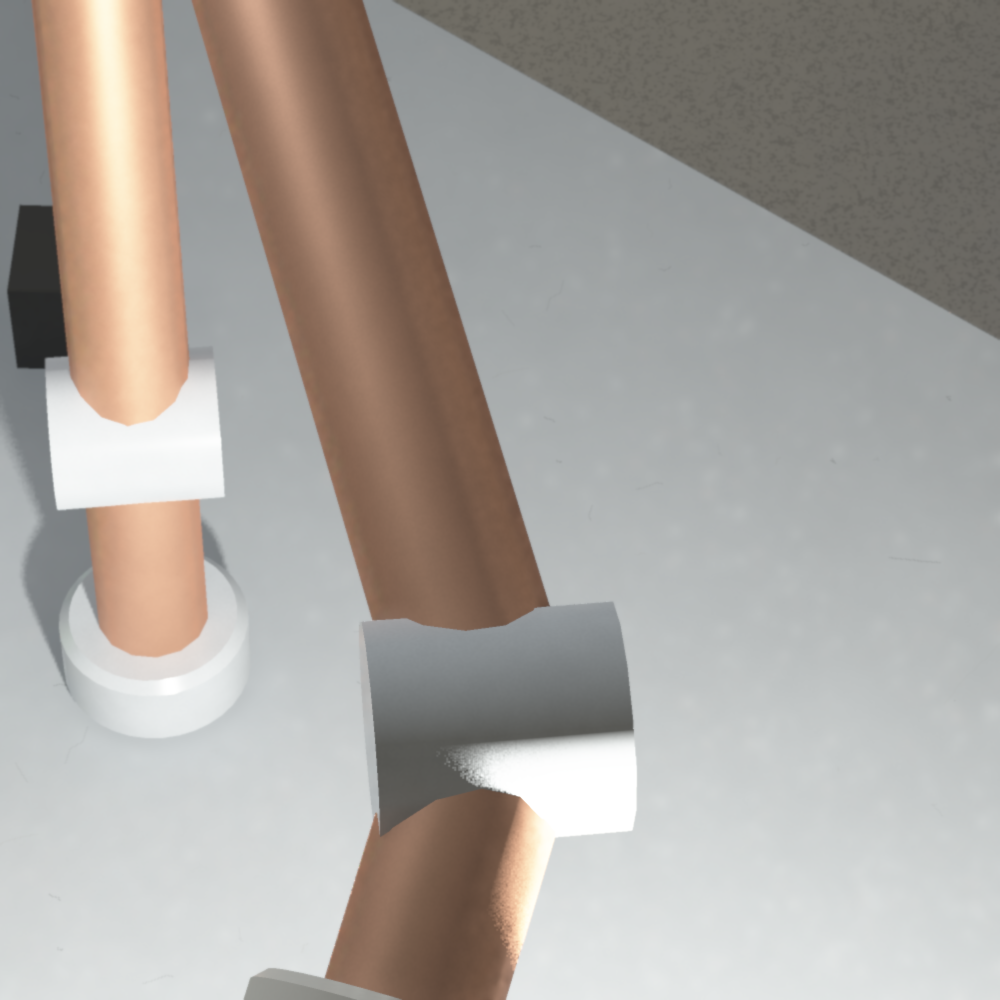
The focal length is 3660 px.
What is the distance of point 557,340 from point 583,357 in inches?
0.56

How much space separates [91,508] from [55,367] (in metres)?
0.060

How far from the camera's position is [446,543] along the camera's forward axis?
2.799 feet

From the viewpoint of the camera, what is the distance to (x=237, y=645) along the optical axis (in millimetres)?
1382

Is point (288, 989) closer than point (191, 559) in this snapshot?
Yes

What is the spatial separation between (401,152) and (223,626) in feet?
1.675

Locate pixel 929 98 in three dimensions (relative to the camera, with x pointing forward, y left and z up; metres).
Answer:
(2.888, -0.339, 0.317)

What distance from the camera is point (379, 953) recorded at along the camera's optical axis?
83.0 centimetres

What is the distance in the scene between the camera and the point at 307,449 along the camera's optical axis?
1.486 m

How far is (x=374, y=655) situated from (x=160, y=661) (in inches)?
21.42

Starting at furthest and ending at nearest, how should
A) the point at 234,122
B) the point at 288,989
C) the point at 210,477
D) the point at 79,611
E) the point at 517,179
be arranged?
the point at 517,179 > the point at 79,611 > the point at 210,477 > the point at 234,122 > the point at 288,989

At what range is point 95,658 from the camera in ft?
4.507

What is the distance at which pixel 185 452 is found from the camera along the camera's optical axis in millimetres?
1281

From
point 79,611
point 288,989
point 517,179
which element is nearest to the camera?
point 288,989

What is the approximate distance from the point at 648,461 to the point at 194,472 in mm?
260

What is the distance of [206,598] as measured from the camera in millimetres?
1377

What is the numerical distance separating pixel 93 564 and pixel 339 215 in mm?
492

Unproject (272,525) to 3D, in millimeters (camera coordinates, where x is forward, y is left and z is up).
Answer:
(1461, 91, -10)

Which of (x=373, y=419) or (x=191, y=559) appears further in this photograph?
(x=191, y=559)

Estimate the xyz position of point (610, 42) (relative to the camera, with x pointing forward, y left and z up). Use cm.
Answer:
(292.3, -8.8, 36.5)

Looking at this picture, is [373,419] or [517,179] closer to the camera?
[373,419]

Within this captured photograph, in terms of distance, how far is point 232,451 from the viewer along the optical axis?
58.46 inches

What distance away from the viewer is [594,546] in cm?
145.6
